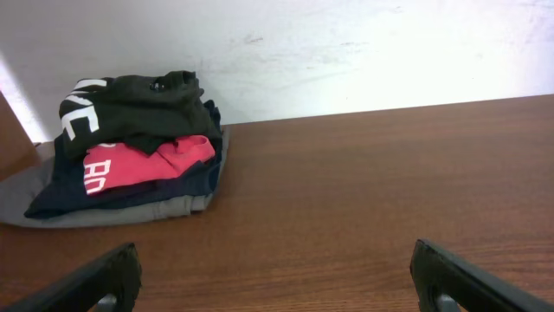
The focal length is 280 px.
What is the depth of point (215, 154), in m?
0.410
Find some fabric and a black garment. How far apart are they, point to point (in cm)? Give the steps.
Fabric: at (119, 165), depth ≈ 35.8 cm
Black garment: at (144, 111), depth ≈ 38.0 cm
Offset in the image plane ≈ 7.7 cm
Depth offset = 38.0 − 35.8 = 2.2 cm
Distance = √(offset in the image plane² + depth offset²) = √(7.7² + 2.2²) = 8.0 cm
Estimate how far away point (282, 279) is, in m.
0.278
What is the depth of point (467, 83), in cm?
58.7
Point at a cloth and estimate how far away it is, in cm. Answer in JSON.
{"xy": [23, 185], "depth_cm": 38.7}
